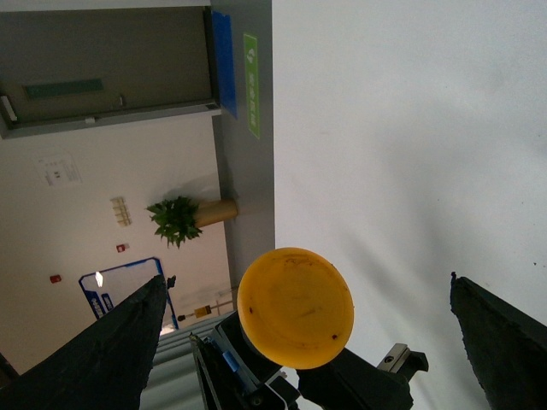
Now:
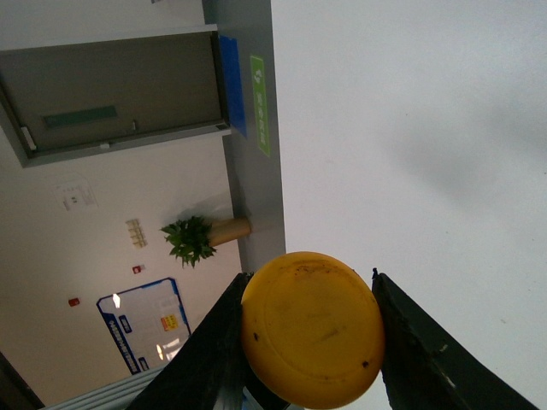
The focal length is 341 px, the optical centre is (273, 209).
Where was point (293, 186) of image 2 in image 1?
[286, 160]
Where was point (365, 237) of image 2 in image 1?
[358, 209]
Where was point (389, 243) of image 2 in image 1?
[382, 215]
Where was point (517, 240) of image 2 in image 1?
[512, 207]
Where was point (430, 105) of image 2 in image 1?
[433, 71]
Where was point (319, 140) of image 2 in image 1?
[316, 111]
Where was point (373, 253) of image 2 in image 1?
[366, 225]
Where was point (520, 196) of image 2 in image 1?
[518, 162]
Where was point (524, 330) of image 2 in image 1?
[511, 296]
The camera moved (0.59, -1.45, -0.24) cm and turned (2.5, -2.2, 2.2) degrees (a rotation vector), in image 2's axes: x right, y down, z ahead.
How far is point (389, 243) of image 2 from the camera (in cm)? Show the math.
Same point in image 1: (382, 215)
Lens distortion: small
Without the rotation = (382, 215) rotated by (-2.5, 2.2, -2.2) degrees = (397, 226)
Disparity in y = 226 − 243 = -17 px
Pixels from centre = 226 − 209 = 17 px
Depth = (focal length × move down − pixels from centre × move ahead) ÷ disparity = (341 × (-1.45) − 17 × (-0.24)) ÷ (-17) = (-494.45 − (-4.08)) ÷ (-17) = -490.37 ÷ (-17) = 28.8 cm
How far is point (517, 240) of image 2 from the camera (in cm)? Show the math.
Same point in image 1: (512, 207)
Lens distortion: small
Without the rotation = (512, 207) rotated by (-2.5, 2.2, -2.2) degrees = (532, 212)
Disparity in y = 212 − 240 = -28 px
Pixels from centre = 212 − 209 = 3 px
Depth = (focal length × move down − pixels from centre × move ahead) ÷ disparity = (341 × (-1.45) − 3 × (-0.24)) ÷ (-28) = (-494.45 − (-0.72)) ÷ (-28) = -493.73 ÷ (-28) = 17.6 cm
